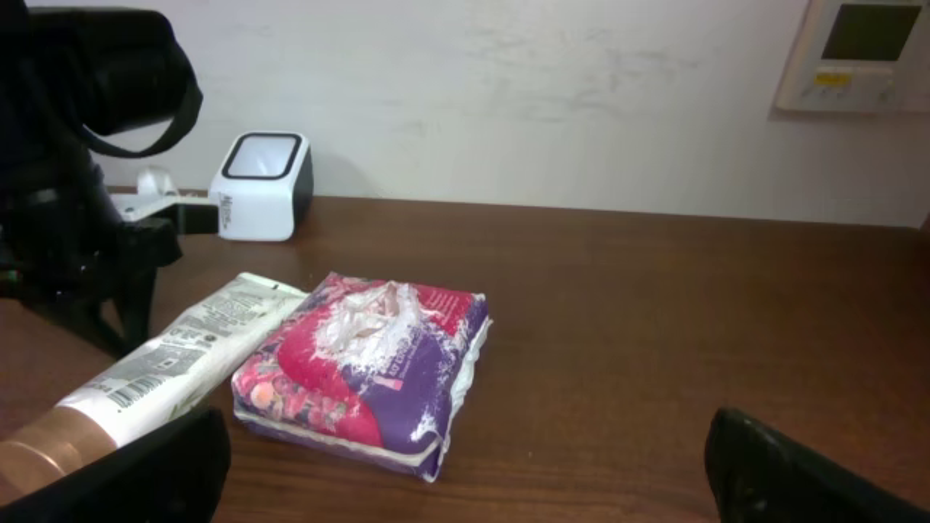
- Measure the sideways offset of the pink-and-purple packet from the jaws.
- left by 5.5 cm
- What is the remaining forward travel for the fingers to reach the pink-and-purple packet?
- 14.3 cm
